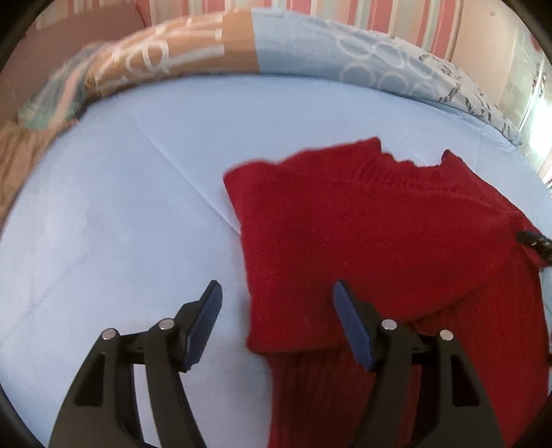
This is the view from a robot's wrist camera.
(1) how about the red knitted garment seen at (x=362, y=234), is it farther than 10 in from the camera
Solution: No
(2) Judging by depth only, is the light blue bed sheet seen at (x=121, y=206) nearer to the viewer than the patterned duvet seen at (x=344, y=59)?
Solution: Yes
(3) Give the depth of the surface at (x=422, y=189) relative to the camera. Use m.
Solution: About 0.189 m
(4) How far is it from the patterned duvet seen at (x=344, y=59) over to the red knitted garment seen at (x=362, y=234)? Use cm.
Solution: About 46.1 cm
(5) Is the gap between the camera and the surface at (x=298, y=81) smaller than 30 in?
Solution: Yes
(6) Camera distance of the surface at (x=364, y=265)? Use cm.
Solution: About 13.4 cm
